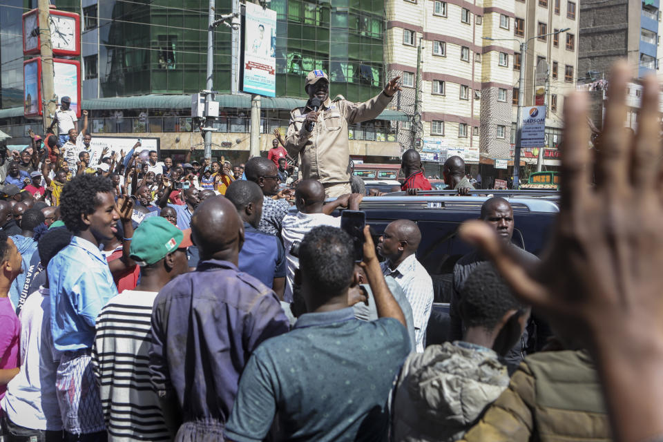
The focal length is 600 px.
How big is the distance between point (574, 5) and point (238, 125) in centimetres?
3325

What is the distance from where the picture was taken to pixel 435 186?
61.1ft

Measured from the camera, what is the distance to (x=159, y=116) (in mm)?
35656

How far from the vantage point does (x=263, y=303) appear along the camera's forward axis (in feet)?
8.60

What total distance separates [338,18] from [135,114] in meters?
13.7

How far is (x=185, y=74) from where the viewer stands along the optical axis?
34.8m

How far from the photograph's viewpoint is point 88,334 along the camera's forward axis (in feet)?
11.0

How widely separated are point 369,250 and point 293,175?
8676 millimetres

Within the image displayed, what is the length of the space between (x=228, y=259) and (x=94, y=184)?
150cm

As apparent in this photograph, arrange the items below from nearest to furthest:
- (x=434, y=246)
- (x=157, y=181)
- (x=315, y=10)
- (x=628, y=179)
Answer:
(x=628, y=179), (x=434, y=246), (x=157, y=181), (x=315, y=10)

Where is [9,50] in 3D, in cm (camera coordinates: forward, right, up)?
(4497, -2400, 1273)

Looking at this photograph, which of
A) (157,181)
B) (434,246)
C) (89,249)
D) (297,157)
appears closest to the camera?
(89,249)

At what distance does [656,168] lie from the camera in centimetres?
86

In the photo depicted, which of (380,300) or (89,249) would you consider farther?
(89,249)

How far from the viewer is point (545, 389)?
1.94m

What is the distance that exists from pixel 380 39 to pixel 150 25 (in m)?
14.3

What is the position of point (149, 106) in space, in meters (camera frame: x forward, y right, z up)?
(34.44, -10.38, 6.52)

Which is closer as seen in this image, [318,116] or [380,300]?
[380,300]

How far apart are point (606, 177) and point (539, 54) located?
52006mm

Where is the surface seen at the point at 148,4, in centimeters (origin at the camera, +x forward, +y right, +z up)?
(3453, -1049, 1238)

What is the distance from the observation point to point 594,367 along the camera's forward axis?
0.92 metres

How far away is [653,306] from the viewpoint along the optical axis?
0.86 meters
